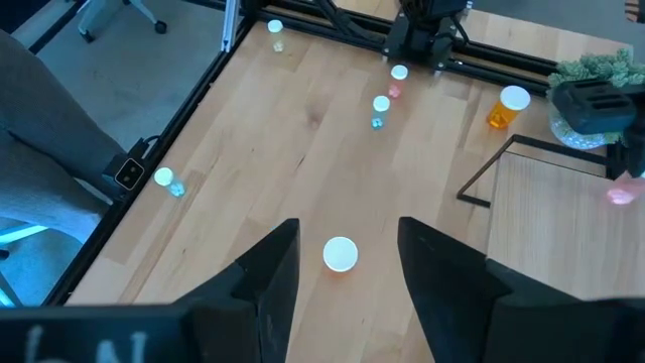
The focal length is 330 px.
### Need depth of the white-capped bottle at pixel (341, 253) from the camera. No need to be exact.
17 in.

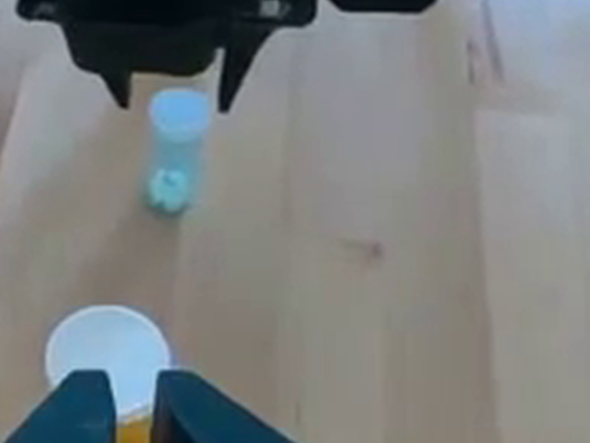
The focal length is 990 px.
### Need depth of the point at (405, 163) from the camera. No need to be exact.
21 in.

